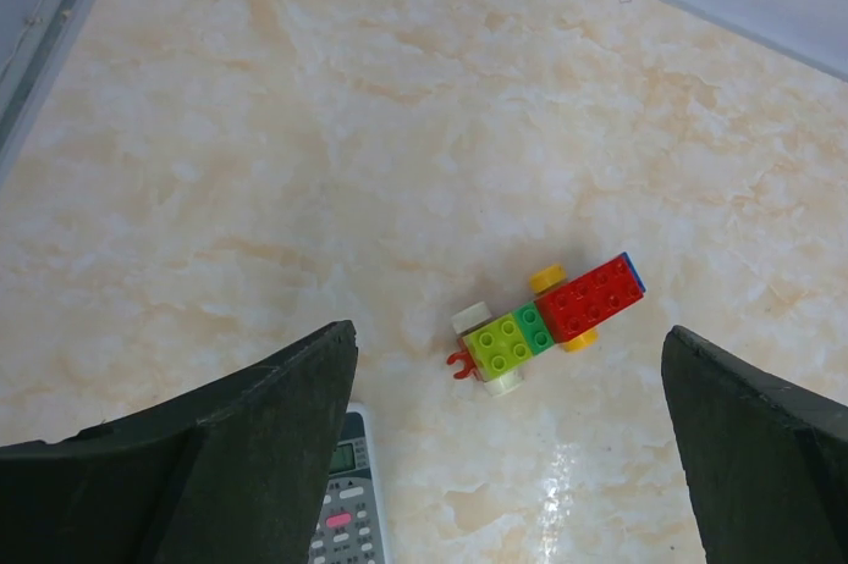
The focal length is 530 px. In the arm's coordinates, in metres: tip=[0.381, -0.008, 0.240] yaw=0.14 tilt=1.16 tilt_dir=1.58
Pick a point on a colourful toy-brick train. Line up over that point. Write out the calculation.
Colourful toy-brick train: at (576, 304)
Spot straight below the gripper: (408, 383)
Offset right in the picture ≈ 0.093 m
Offset up in the picture ≈ 0.046 m
Picture right, in the arm's axes = (cos(yaw), sin(yaw)) = (cos(0.14), sin(0.14)) = (0.990, 0.140)
Picture up, in the arm's axes = (-sin(yaw), cos(yaw)) = (-0.140, 0.990)
Move = offset right × picture right + offset up × picture up = 0.093 × (0.990, 0.140) + 0.046 × (-0.140, 0.990) = (0.086, 0.059) m
Goal = tip + move = (0.381, -0.008) + (0.086, 0.059) = (0.467, 0.051) m
Length of the move = √(0.086² + 0.059²) = 0.104 m
Lined up before moving (within 0.02 m)? 0.104 ≥ 0.02, so no
